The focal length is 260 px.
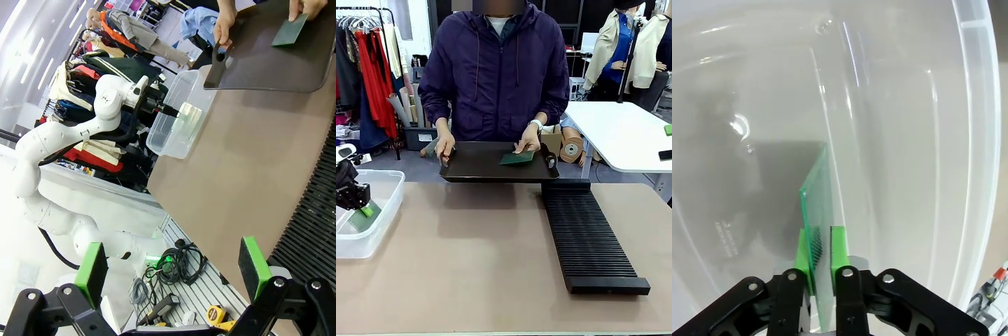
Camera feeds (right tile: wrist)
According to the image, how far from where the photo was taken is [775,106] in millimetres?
160

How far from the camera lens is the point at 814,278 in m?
0.109

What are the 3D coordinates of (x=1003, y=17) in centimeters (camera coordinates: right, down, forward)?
(24.0, -21.4, 26.7)

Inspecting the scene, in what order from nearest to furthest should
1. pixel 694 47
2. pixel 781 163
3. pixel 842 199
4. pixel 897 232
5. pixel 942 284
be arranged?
pixel 694 47
pixel 781 163
pixel 842 199
pixel 897 232
pixel 942 284

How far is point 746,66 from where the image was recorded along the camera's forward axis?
0.144 meters

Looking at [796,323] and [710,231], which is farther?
[710,231]

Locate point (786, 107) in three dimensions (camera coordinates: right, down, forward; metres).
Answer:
(-0.035, -0.040, 0.163)

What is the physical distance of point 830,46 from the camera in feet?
0.547

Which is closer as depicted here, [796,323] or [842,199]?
[796,323]

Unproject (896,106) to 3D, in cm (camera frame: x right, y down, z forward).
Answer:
(4.7, -5.1, 20.6)

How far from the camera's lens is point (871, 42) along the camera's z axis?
181 millimetres

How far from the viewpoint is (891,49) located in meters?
0.175

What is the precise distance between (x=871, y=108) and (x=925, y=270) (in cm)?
21.7

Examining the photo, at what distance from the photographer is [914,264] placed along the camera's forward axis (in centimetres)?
27.5

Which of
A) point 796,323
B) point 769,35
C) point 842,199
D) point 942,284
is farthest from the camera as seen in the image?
point 942,284

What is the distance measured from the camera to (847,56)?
17.5 cm

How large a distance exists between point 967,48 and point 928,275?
0.912ft

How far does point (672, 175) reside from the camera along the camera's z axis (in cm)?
13.7

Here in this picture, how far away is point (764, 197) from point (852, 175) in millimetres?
71

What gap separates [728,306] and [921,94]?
173mm

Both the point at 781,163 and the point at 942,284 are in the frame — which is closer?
the point at 781,163

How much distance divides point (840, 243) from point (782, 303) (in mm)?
52

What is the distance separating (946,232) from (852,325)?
25.5 centimetres
